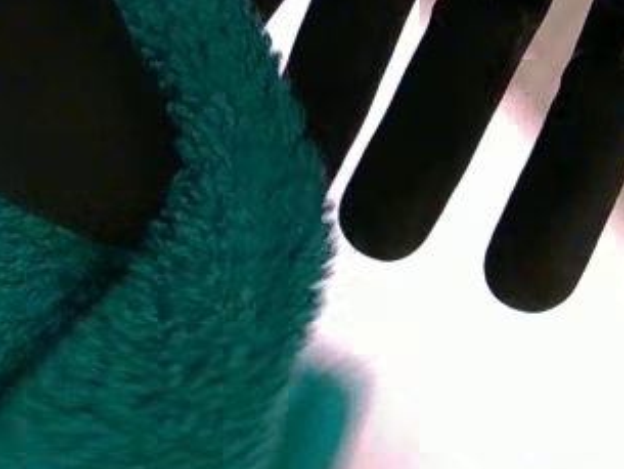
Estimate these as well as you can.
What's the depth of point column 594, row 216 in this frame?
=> 0.122 meters
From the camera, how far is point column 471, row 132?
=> 0.135 meters
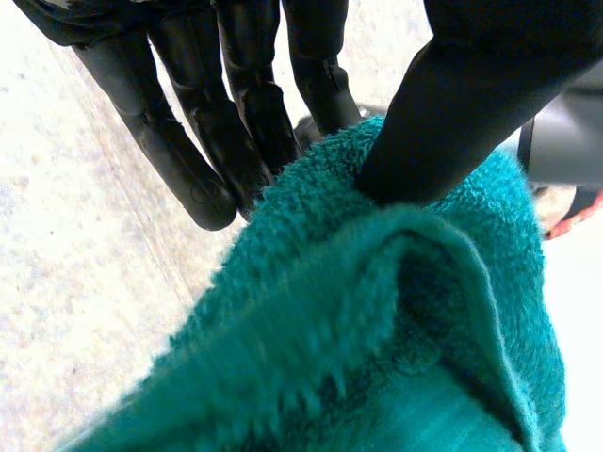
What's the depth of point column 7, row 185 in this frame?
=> 0.549 meters
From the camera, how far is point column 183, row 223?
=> 0.699 meters
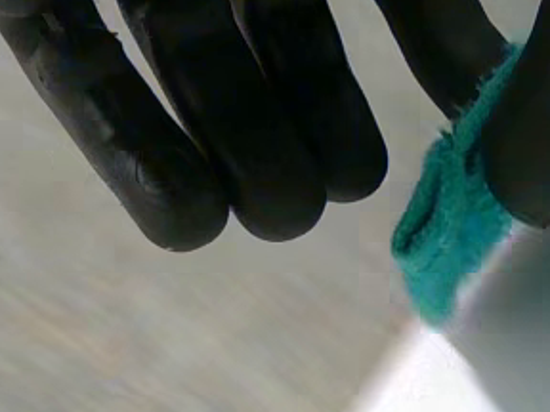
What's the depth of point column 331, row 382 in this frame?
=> 0.546 meters
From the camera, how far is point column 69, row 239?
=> 0.518 meters
